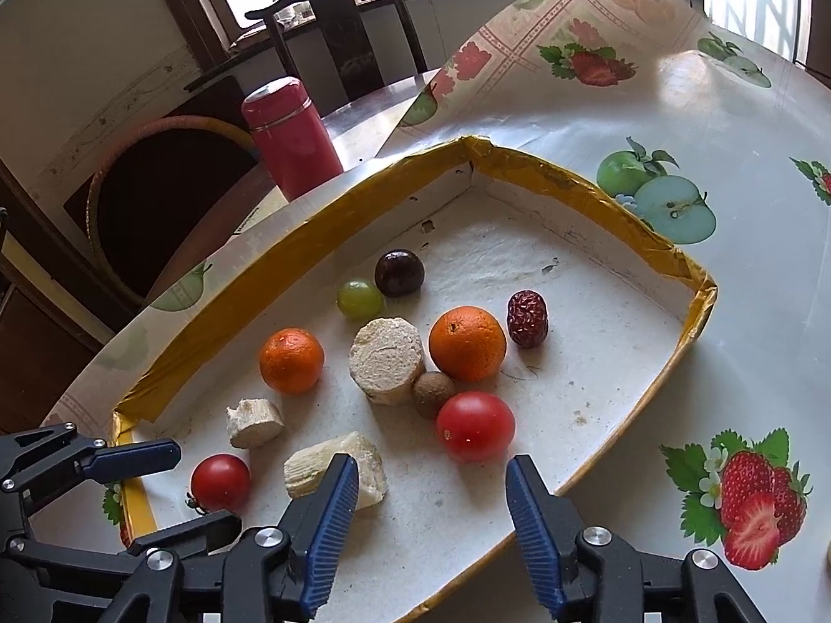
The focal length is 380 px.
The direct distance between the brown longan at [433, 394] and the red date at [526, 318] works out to six centimetres.
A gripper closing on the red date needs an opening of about two centimetres.
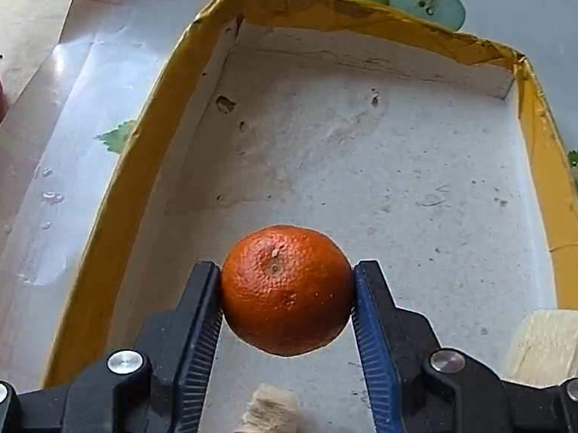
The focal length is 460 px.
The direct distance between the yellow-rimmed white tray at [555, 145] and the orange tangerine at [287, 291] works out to seventeen centimetres.
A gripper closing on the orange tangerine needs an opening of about three centimetres.
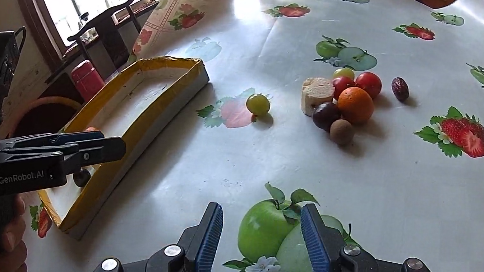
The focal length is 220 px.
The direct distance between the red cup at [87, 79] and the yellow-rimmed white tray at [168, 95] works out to thirty-five centimetres.
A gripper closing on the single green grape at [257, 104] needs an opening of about three centimetres.
